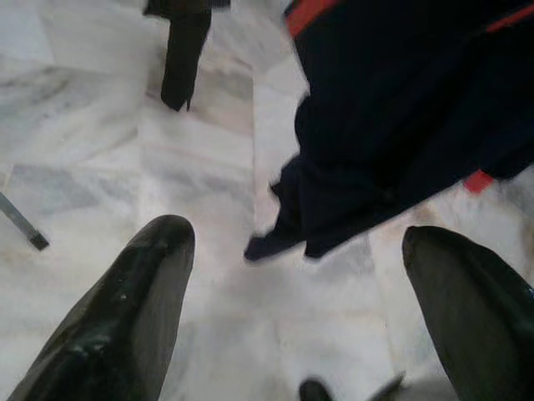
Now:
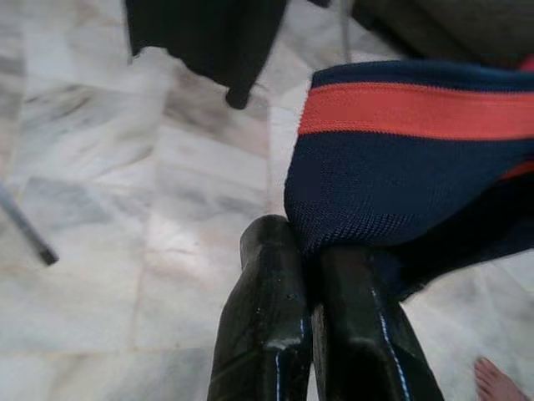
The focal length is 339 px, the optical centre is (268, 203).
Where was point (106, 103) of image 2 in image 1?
[86, 85]
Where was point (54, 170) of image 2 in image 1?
[39, 155]
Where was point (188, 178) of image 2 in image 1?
[173, 159]
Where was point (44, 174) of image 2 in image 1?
[29, 160]
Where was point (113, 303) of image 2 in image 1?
hidden
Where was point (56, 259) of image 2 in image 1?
[46, 244]
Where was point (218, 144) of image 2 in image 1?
[202, 125]
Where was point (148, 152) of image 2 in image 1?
[132, 135]
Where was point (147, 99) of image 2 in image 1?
[128, 80]
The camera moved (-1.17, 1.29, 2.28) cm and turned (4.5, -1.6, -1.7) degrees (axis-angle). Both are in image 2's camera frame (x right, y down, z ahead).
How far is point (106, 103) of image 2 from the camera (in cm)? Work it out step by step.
In image 1: (86, 85)
Lens distortion: small
With the camera's turn undone = (86, 85) rotated by (-4.5, 1.6, 1.7) degrees = (105, 111)
Shift in y = 111 − 103 = 8 px, too small to triangulate
Estimated depth ≈ 89.6 cm
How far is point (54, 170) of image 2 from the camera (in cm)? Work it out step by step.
In image 1: (39, 155)
Lens distortion: small
With the camera's turn undone = (39, 155) rotated by (-4.5, 1.6, 1.7) degrees = (56, 176)
Shift in y = 176 − 170 = 6 px, too small to triangulate
Estimated depth ≈ 78.5 cm
